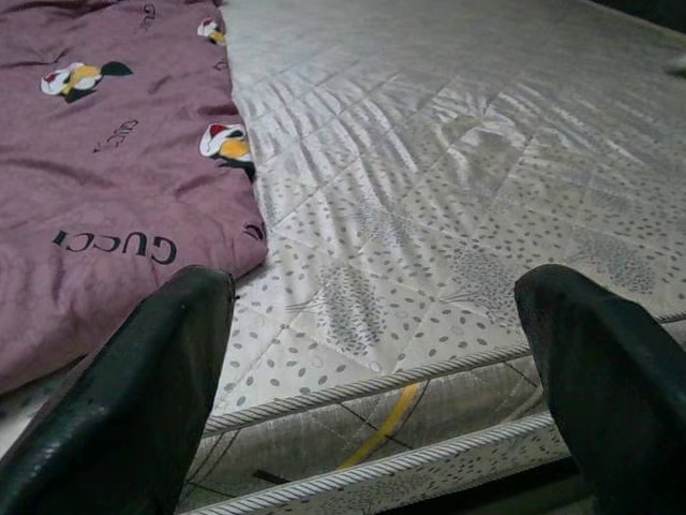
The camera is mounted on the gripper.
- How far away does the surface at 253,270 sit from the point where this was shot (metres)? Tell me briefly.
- Relative to the camera, the surface at 253,270 sits at a depth of 0.432 metres.
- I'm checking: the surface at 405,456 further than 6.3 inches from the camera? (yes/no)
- yes
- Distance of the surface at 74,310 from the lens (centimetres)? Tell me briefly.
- Measured from the camera, the surface at 74,310 is 31.5 centimetres away.
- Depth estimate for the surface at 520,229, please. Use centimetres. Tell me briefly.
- The distance between the lens and the surface at 520,229 is 50.8 centimetres.
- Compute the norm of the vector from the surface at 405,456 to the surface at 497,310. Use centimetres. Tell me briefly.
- The surface at 497,310 lies at a distance from the surface at 405,456 of about 15.6 centimetres.
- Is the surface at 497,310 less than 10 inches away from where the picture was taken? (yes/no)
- no
